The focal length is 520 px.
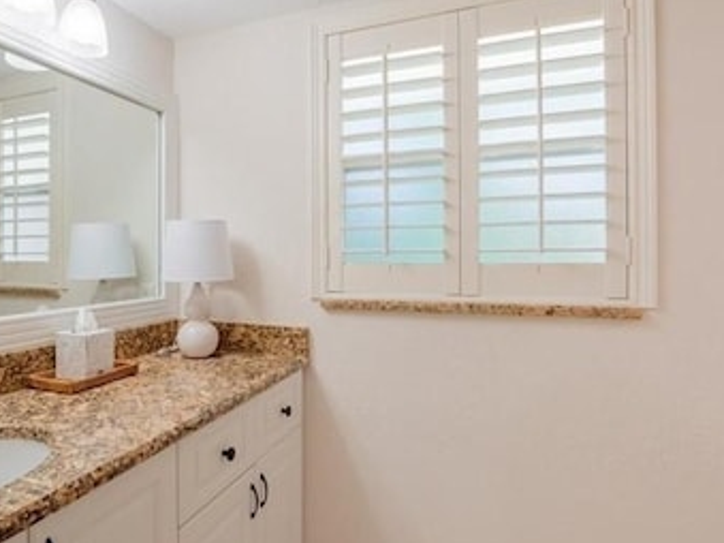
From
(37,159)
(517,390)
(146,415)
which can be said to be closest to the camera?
(146,415)

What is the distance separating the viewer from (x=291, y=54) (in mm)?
1811

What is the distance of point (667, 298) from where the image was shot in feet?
4.97

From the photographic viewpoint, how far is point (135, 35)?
1744mm

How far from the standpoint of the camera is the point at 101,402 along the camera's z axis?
1.19m

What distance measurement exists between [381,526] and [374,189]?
1119 millimetres

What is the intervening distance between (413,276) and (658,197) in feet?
2.27

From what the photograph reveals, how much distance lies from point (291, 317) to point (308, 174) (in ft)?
1.65

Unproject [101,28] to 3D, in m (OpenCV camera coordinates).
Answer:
(-0.74, -0.68, 1.39)

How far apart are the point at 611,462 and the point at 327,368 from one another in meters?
0.88

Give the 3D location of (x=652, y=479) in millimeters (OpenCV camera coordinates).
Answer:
(781, 575, 1536)

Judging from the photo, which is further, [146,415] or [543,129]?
[543,129]

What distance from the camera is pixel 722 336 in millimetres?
1486

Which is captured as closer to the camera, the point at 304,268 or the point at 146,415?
the point at 146,415

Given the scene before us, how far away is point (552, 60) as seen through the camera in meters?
1.56

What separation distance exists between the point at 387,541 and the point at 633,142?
1.42 meters

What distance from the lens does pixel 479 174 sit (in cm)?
161

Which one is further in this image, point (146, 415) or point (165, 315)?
point (165, 315)

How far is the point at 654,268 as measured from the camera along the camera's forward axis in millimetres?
1505

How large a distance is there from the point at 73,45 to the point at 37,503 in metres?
1.30

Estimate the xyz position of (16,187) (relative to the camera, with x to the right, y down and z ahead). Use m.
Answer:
(-0.96, -0.23, 1.32)

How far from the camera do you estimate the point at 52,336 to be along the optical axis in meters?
1.40

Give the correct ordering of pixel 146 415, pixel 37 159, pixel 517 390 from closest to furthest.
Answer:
pixel 146 415 < pixel 37 159 < pixel 517 390
